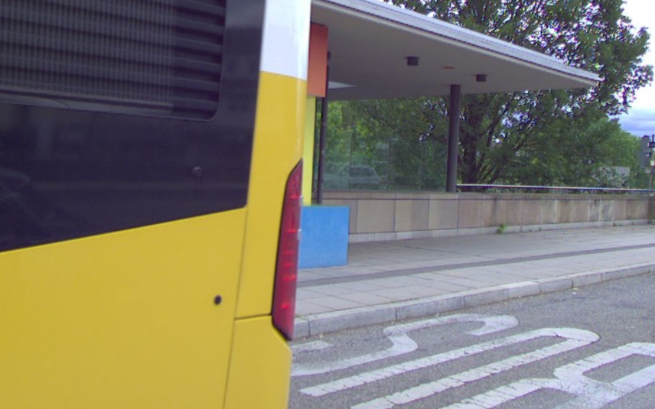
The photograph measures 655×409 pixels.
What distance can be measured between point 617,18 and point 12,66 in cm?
2475

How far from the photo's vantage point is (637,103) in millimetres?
27271

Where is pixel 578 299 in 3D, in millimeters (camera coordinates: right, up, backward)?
(3020, -1096, -9553)

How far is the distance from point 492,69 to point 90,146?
1355 centimetres

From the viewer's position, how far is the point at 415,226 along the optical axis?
50.2 ft

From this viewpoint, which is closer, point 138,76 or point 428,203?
point 138,76

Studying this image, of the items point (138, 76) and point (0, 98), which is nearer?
point (0, 98)

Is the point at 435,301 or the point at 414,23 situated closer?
the point at 435,301

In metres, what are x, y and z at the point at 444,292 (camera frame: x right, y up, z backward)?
(1.27, -0.92, -8.52)

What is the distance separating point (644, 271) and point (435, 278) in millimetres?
4896

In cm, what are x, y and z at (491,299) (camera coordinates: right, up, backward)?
(188, -105, -904)

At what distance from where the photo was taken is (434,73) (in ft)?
51.2

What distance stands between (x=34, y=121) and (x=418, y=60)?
1164 cm

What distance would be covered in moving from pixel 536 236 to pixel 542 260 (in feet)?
14.7

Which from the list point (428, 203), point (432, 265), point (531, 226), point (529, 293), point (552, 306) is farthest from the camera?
point (531, 226)

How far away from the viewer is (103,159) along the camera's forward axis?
2034 mm

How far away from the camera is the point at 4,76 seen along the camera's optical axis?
6.25ft

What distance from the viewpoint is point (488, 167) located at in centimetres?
2854

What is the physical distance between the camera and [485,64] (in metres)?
14.2

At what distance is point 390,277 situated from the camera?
30.4 feet

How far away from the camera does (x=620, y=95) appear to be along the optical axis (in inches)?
1048

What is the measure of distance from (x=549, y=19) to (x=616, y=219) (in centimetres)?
610

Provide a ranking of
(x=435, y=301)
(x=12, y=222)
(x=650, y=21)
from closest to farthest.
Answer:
(x=12, y=222) < (x=435, y=301) < (x=650, y=21)
